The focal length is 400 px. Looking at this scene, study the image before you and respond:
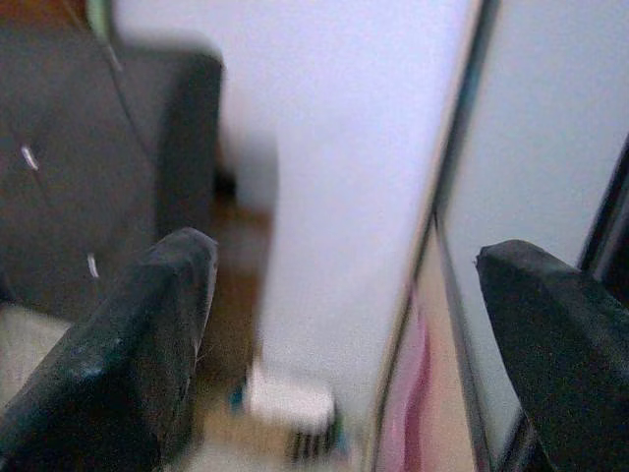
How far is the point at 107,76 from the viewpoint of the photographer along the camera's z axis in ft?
2.200

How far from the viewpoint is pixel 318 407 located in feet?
3.545

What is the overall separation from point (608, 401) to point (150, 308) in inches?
2.83

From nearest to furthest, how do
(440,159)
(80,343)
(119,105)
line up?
(80,343) → (119,105) → (440,159)

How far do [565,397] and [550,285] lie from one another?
0.064 feet

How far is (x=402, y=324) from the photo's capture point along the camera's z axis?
3.312 feet

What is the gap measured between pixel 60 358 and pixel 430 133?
3.115 ft

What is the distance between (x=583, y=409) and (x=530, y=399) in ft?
0.051

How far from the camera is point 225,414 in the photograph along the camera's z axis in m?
1.038

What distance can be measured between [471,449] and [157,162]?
61.2 centimetres

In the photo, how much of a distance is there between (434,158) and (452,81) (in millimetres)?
167

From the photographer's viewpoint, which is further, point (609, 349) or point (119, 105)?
point (119, 105)

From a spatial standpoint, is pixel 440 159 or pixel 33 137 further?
pixel 440 159

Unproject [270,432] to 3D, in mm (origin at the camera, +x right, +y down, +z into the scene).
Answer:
(-108, 498, 1014)

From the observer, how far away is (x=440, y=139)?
0.894m

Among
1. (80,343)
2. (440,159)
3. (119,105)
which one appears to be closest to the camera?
(80,343)

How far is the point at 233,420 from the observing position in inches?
40.49

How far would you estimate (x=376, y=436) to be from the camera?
39.44 inches

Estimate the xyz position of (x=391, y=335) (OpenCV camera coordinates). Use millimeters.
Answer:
(199, 258, 1027)

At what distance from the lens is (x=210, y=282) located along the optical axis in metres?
0.095

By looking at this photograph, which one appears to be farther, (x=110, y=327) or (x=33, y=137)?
(x=33, y=137)

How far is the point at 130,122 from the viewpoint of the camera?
67.4 cm

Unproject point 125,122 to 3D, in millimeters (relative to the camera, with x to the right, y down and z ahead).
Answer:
(-318, -189, 677)
